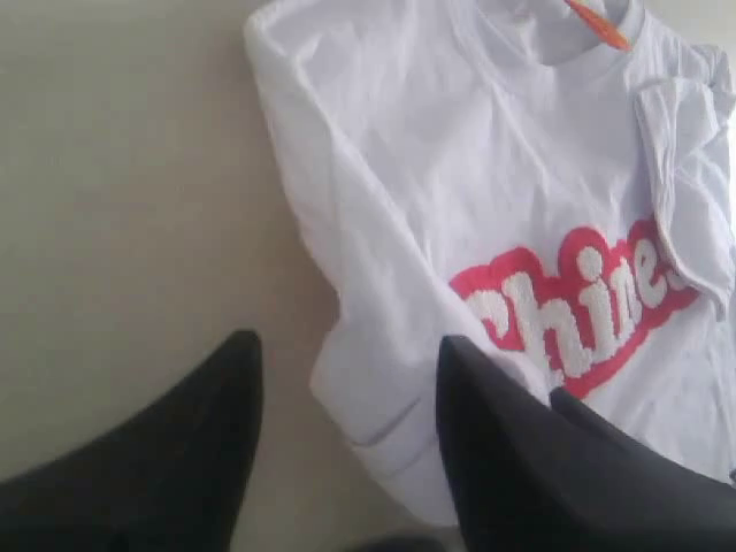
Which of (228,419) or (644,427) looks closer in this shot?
(228,419)

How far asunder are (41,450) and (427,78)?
7.46 inches

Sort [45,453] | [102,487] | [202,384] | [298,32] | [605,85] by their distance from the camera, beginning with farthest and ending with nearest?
[605,85]
[298,32]
[45,453]
[202,384]
[102,487]

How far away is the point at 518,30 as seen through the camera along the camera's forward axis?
27.8 centimetres

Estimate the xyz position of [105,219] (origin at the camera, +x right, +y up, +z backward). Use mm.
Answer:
(-77, 9, -168)

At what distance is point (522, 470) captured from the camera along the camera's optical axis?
0.233 feet

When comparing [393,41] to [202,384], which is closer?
[202,384]

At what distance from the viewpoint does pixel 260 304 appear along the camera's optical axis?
0.193 metres

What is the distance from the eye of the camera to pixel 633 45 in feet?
1.049

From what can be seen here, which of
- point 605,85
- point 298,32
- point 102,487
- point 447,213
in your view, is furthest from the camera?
point 605,85

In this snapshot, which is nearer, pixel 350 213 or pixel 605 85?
pixel 350 213

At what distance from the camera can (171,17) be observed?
0.605 feet

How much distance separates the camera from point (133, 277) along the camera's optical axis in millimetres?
171

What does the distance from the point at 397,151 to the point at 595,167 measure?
0.145 m

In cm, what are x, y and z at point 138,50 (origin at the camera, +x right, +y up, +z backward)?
(-7.1, 6.2, -17.8)

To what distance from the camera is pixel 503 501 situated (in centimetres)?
7.9

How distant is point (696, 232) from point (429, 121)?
0.768 ft

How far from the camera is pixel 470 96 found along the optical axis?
0.835ft

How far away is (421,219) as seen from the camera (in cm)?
22.7

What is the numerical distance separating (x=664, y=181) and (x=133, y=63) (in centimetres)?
30.2

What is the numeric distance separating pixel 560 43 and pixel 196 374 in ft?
0.888

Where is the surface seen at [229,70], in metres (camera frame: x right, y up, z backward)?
(-0.046, 0.061, -0.192)

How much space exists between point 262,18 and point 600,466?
0.558ft
